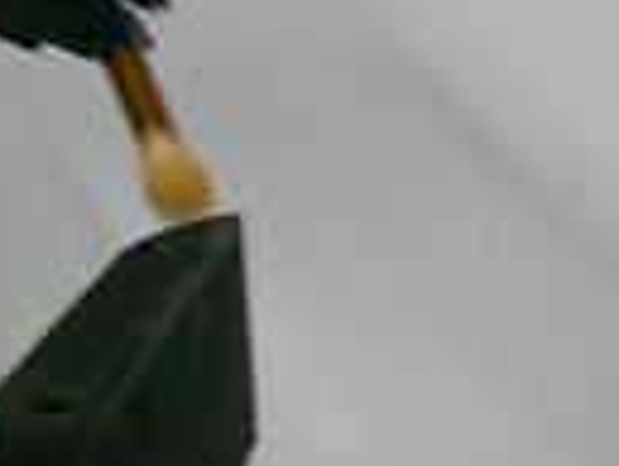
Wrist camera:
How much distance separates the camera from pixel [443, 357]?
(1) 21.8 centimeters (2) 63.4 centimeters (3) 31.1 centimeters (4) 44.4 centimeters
(3) 31.1 centimeters
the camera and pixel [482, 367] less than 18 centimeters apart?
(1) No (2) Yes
(1) No
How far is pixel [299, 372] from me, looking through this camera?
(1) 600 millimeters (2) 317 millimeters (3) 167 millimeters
(2) 317 millimeters
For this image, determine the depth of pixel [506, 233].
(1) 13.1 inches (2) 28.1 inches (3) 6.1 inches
(1) 13.1 inches
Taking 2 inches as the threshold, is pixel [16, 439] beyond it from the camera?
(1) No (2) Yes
(2) Yes
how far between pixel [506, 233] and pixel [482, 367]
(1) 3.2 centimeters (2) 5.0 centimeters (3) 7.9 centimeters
(2) 5.0 centimeters
